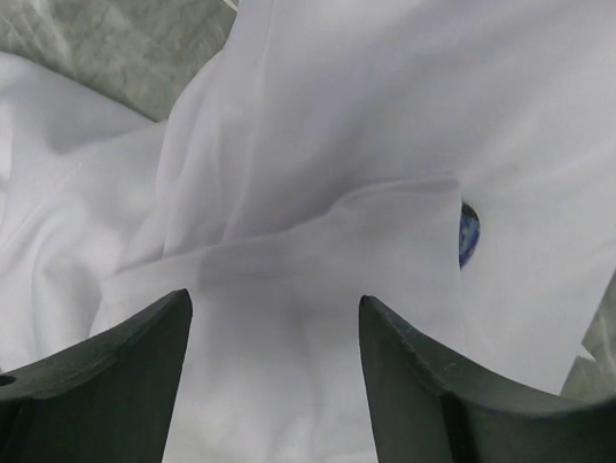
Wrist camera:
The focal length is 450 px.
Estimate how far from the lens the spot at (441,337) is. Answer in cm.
21.1
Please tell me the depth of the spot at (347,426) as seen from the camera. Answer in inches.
8.9
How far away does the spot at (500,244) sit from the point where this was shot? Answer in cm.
21.6
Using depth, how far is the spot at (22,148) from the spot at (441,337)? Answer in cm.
19.4
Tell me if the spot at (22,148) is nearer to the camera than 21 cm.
Yes
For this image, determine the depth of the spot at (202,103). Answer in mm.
173
